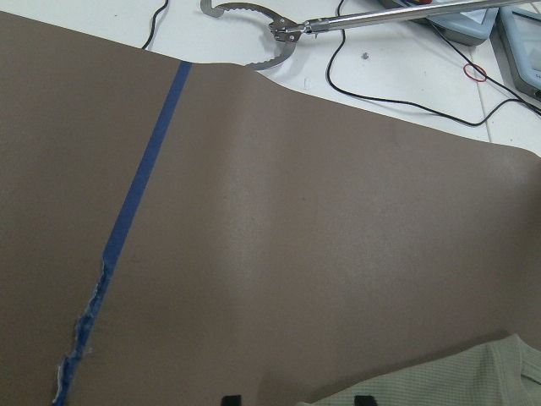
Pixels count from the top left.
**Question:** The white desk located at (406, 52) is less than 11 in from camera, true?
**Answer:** no

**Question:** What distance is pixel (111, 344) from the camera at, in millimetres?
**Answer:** 223 mm

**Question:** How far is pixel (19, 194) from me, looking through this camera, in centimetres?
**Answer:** 25.6 cm

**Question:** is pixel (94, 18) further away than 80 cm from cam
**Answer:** no

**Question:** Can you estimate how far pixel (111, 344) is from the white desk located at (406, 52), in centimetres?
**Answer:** 61.0 cm

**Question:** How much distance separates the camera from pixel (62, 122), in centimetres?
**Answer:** 29.2 cm

